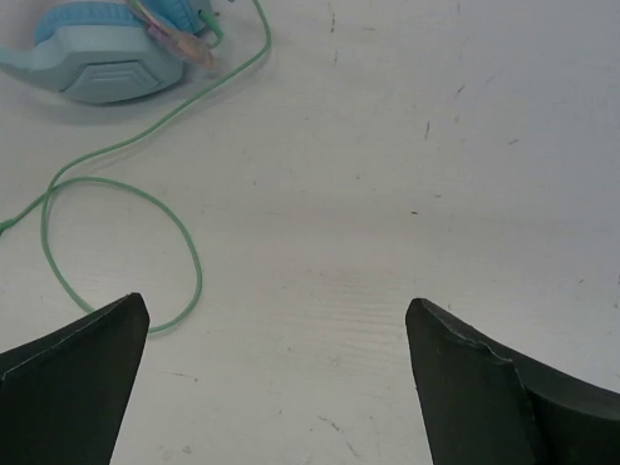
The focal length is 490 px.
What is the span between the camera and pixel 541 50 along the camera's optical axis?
392 mm

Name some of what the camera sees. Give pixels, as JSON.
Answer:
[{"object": "cable", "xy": [187, 237]}]

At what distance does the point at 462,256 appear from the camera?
348mm

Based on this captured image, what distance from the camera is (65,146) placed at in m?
0.439

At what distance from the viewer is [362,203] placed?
1.226 feet

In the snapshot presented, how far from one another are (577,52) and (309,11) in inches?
8.73

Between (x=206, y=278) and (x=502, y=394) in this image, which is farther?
(x=206, y=278)

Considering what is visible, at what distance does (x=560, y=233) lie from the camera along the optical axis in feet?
1.124

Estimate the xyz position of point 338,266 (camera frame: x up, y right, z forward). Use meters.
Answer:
(-0.025, 0.020, 0.360)

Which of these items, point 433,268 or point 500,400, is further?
point 433,268

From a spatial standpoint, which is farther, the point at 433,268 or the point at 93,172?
the point at 93,172

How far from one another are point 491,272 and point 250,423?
0.645 ft

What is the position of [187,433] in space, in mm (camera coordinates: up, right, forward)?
(-142, -87, 338)

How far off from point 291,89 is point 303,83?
1.1cm

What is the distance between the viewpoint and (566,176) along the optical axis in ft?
1.167

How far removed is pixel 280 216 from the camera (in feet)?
1.252

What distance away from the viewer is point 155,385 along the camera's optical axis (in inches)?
13.89

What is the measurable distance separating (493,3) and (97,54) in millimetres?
319
